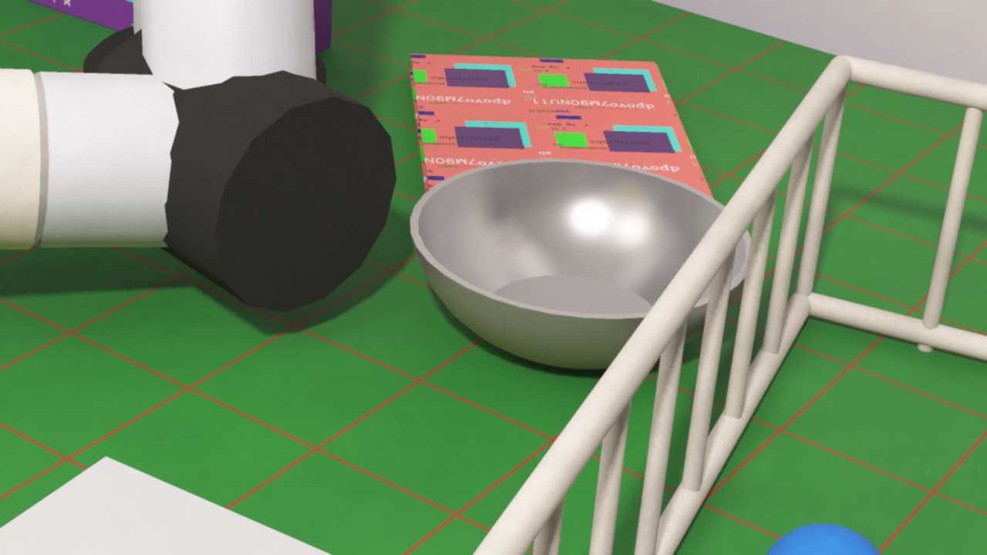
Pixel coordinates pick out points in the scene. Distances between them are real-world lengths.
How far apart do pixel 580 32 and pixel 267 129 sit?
1.270 feet

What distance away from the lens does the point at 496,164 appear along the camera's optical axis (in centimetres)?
75.2

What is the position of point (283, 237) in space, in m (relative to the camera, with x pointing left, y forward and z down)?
(0.073, 0.665, -0.014)

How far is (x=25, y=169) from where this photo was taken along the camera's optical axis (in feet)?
2.094

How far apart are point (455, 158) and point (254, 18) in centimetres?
18.0

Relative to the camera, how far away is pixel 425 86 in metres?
0.895

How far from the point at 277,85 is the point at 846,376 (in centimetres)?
23.5

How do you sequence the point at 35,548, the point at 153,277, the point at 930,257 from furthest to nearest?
1. the point at 930,257
2. the point at 153,277
3. the point at 35,548

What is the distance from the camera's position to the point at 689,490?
0.617m

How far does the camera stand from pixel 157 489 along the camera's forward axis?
0.573 meters

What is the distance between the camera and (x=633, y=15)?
1027mm

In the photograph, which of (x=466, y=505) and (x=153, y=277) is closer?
(x=466, y=505)

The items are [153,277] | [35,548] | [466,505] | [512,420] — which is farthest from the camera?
[153,277]

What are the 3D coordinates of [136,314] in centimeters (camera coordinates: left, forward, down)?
(13.3, 71.1, 1.4)

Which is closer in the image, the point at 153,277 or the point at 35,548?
the point at 35,548

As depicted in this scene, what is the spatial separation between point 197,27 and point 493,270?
15.5 cm

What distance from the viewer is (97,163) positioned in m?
0.647

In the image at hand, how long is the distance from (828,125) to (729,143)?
0.598 feet

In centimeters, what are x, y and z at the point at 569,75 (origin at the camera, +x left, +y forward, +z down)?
(-3.7, 92.0, -9.8)

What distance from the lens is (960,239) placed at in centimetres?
81.7

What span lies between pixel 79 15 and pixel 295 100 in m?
0.353

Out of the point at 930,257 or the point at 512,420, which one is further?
the point at 930,257

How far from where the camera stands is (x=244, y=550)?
55.0 centimetres
